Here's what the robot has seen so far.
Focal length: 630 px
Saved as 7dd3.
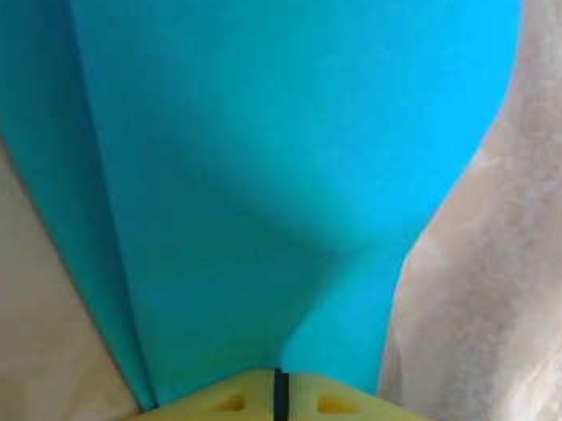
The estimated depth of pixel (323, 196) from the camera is 9 centimeters.
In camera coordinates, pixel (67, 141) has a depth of 6 centimeters.
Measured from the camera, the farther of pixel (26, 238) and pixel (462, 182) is pixel (462, 182).
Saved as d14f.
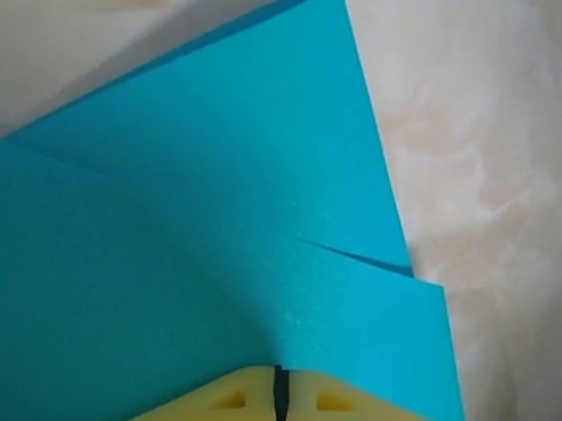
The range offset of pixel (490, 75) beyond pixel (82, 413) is 5 centimeters.
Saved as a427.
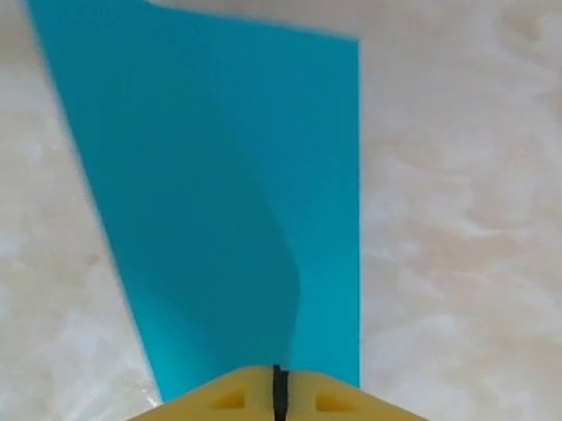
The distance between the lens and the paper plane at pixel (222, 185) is 19 centimeters.
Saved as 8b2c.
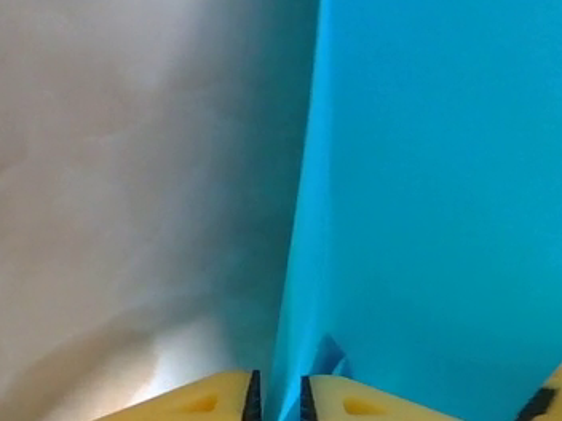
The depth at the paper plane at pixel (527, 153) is 11 centimeters.
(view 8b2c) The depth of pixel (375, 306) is 12 centimeters.
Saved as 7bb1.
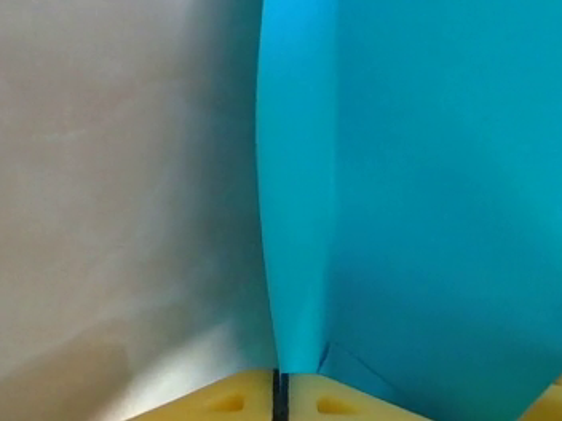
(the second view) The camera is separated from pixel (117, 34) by 7 centimeters.
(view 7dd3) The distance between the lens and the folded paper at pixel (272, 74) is 7 centimeters.
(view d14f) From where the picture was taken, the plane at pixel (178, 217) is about 8 centimeters away.
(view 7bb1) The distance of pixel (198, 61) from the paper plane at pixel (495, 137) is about 5 centimeters.
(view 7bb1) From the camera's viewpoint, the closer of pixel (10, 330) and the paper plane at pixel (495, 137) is pixel (10, 330).
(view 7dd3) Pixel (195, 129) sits 7 centimeters from the camera.
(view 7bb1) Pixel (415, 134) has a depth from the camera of 10 centimeters.
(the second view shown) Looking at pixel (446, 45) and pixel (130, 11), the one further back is pixel (446, 45).
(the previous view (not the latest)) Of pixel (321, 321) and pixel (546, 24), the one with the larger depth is pixel (321, 321).
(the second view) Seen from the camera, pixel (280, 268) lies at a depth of 9 centimeters.
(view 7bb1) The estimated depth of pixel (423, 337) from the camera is 12 centimeters.
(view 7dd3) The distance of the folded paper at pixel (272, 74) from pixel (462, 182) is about 7 centimeters.
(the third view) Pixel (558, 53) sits 19 centimeters from the camera.
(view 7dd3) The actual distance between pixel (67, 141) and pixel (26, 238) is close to 1 centimeter.
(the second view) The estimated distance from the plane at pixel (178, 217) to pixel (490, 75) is 8 centimeters.
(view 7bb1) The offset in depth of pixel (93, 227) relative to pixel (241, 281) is -3 centimeters.
